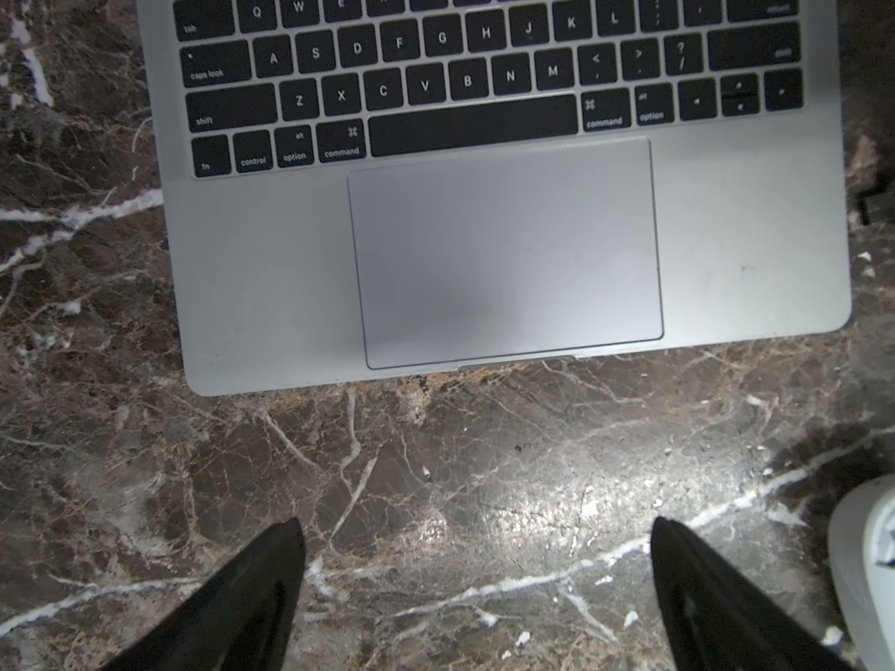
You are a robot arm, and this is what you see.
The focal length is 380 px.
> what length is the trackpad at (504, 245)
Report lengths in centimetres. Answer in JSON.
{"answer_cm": 13.7}
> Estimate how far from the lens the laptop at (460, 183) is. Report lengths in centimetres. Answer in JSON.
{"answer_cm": 17.0}
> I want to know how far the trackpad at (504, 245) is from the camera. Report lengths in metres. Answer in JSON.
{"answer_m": 0.172}
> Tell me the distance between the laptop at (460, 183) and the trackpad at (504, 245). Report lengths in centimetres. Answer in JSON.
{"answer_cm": 3.3}
